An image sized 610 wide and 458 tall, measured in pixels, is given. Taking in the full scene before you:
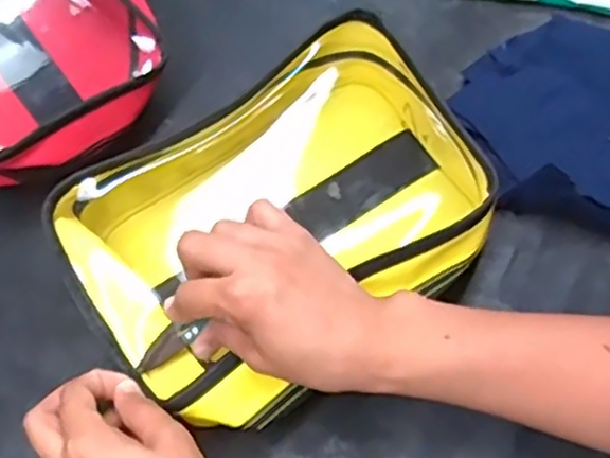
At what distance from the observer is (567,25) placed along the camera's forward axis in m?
0.543

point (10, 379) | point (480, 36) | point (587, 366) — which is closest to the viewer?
point (587, 366)

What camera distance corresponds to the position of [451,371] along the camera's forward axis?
35.4 cm

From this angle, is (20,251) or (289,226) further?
(20,251)

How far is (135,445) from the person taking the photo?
1.175 ft

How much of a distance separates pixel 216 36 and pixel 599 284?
339mm

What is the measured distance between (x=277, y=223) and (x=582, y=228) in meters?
0.211

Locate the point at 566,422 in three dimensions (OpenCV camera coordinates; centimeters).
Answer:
(12.8, 9.5, 35.6)

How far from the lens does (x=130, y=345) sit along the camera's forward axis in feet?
1.376

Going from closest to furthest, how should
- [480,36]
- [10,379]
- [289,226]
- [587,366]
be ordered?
[587,366] < [289,226] < [10,379] < [480,36]

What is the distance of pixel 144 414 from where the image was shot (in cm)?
38.9

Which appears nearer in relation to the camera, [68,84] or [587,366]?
[587,366]

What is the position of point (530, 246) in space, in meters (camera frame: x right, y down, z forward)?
(0.148, 0.011, 0.474)

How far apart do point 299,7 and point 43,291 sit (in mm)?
291

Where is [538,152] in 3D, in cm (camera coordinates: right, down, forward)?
(15.8, -5.2, 48.8)

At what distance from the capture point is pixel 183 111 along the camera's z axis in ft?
1.809

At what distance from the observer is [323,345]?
350 mm

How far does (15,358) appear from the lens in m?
0.478

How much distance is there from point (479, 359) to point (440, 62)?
0.887ft

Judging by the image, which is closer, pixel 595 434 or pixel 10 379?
pixel 595 434

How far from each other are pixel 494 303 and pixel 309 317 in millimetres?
162

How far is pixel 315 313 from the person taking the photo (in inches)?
13.82

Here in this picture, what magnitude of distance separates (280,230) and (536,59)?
26.4 cm
